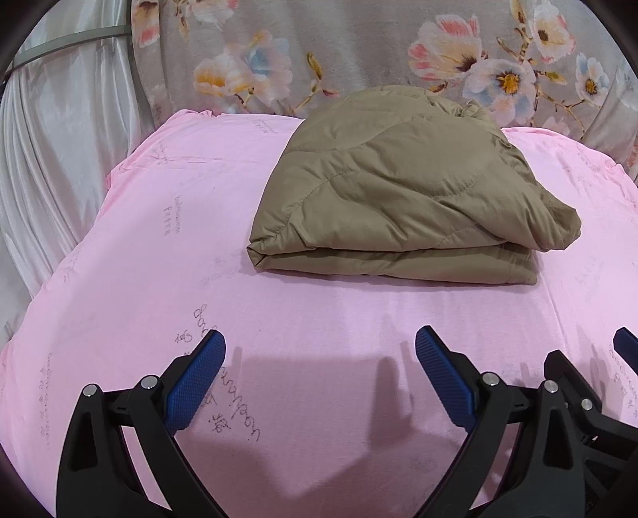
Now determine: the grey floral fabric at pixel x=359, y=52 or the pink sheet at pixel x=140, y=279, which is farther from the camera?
The grey floral fabric
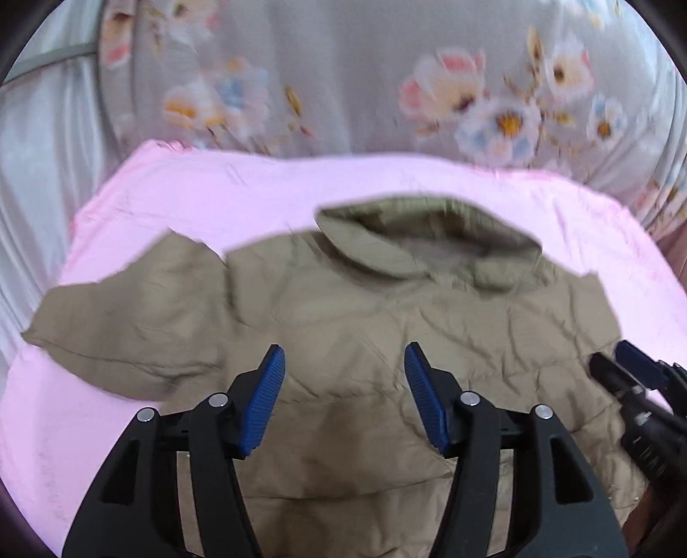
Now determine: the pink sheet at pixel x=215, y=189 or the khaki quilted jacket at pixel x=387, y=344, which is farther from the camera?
The pink sheet
